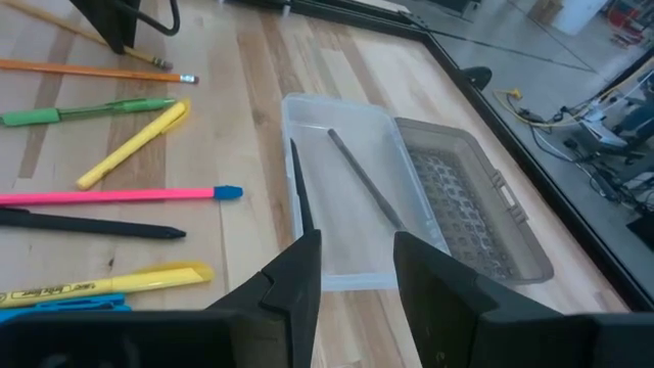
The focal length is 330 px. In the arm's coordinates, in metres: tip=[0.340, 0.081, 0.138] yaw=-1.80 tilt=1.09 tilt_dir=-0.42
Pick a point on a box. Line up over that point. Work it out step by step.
Box: at (347, 221)
Spot straight below the gripper: (264, 356)
Gap right in the image ≈ 0.065 m
Gap up in the image ≈ 0.124 m
Image right, in the arm's axes = (cos(yaw), sin(yaw)) = (cos(-1.80), sin(-1.80)) = (-0.227, -0.974)
Image up, in the arm's axes = (-sin(yaw), cos(yaw)) = (0.974, -0.227)
Move = gap right × image right + gap up × image up = 0.065 × (-0.227, -0.974) + 0.124 × (0.974, -0.227) = (0.106, -0.091) m
New position = tip + move = (0.340, 0.081) + (0.106, -0.091) = (0.446, -0.010) m
Length of the move = √(0.106² + (-0.091)²) = 0.140 m
Lined up already (within 0.02 m)? 0.140 ≥ 0.02, so no
